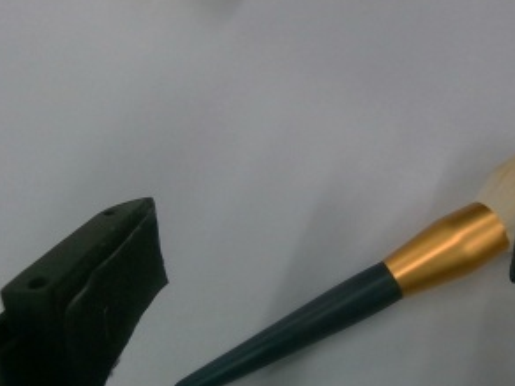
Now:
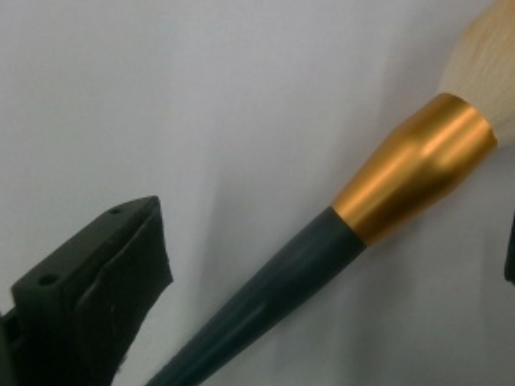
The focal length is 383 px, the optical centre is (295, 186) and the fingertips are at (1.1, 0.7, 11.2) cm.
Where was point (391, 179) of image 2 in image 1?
[429, 249]
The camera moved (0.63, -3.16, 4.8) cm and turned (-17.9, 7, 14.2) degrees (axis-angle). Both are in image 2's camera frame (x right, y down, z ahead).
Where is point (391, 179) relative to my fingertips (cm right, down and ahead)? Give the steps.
Match in image 1: (429, 249)
Lens distortion: small
Corrected for the turn = (429, 249) rotated by (17.9, -7, -14.2) degrees = (376, 101)
Disparity in y = 101 - 179 = -78 px
Pixels from centre = 101 - 186 = -85 px
Depth = (focal length · move down - pixels from centre · move ahead) / disparity = (383 · (-3.16) - (-85) · 4.8) / (-78) = (-1210.28 - (-408)) / (-78) = -802.28 / (-78) = 10.3 cm
Right of the camera = (x - centre x) · depth / focal length = (391 - 295) · 10.3 / 383 = 2.6 cm
Down from the camera = (y - centre y) · depth / focal length = (179 - 186) · 10.3 / 383 = -0.2 cm
Offset = (right, down, depth) - fingertips = (2.6, -0.2, 10.3) - (1.1, 0.7, 11.2) = (1.5, -0.9, -0.9) cm
Between the fingers? maybe
